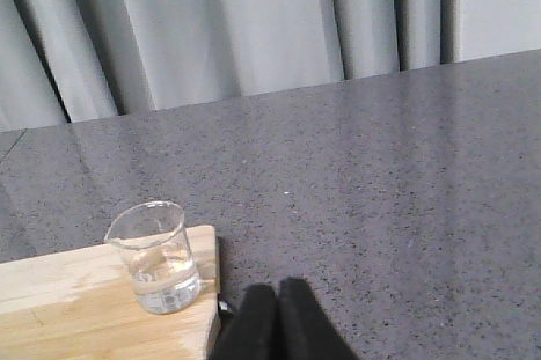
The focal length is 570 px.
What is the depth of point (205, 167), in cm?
58.7
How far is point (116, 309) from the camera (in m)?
0.391
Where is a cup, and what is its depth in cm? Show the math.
Pixel: (147, 235)
Opposite edges: (133, 207), (187, 304)
Span in pixels = √((187 − 133)² + (304 − 207)²) = 111 px
True span ≈ 7.5 cm
Depth = focal length × true span / span in pixels = 570 × 7.5 / 111 = 38.5 cm
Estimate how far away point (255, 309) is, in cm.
9.9
